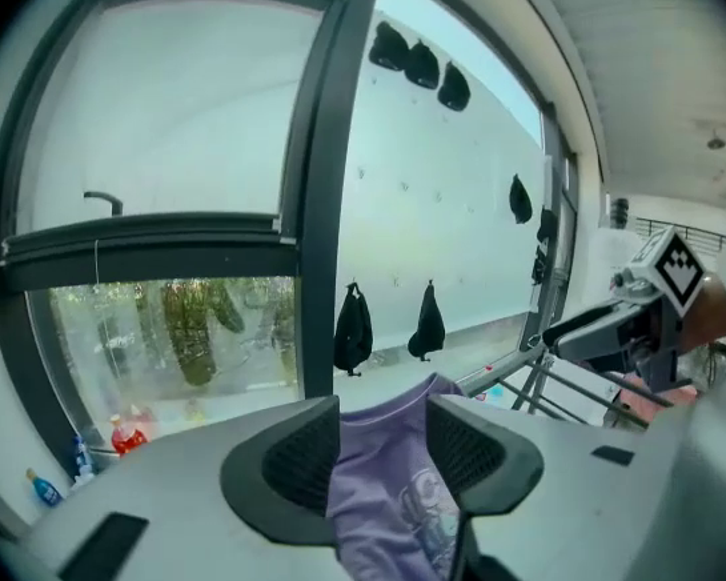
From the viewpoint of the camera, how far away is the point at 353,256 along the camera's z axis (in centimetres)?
55.9

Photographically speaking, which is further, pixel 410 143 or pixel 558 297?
pixel 558 297

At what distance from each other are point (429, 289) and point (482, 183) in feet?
1.800

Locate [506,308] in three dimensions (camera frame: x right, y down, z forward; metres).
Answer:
(0.882, 0.103, 1.058)

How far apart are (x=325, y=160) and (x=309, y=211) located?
0.113 metres

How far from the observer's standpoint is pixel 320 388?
1.559 feet

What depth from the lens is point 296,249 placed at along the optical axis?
41.1 centimetres

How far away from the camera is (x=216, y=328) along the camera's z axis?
1.391 ft

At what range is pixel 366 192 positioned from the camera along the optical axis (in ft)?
1.757

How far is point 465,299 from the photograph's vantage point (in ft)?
2.729

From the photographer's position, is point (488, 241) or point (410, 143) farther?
point (488, 241)

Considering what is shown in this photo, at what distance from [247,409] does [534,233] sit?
1.780 m

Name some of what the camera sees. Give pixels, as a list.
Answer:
- purple cloth (390, 503)

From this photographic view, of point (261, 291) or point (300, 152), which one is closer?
point (300, 152)

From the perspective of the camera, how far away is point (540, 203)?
3.483 feet

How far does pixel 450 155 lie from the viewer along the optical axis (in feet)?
2.083

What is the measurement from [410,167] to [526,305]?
133.6 cm

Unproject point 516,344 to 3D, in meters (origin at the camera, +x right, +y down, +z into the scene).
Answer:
(1.231, 0.428, 1.325)
